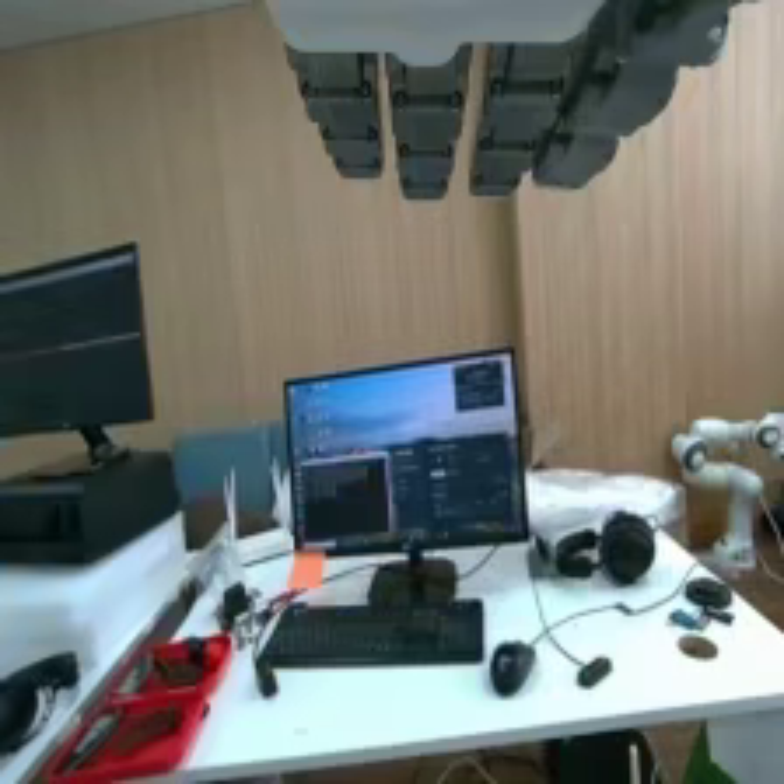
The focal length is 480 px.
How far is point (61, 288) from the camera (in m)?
1.21
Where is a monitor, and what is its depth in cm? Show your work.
Location: (414, 460)
Edges: (291, 484), (524, 466)
Apparent span = √((524 - 291)² + (484 - 466)²) = 234 px
Real span ≈ 54.6 cm
Depth = focal length × real span / apparent span = 480 × 54.6 / 234 = 112.0 cm
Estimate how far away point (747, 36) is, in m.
2.54
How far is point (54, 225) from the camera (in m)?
2.86
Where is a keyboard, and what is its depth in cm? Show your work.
Location: (453, 631)
Edges: (270, 637), (480, 631)
Apparent span = √((480 - 270)² + (637 - 631)²) = 210 px
Real span ≈ 43.4 cm
Depth = focal length × real span / apparent span = 480 × 43.4 / 210 = 99.2 cm
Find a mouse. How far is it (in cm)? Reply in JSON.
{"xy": [512, 663], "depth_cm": 80.7}
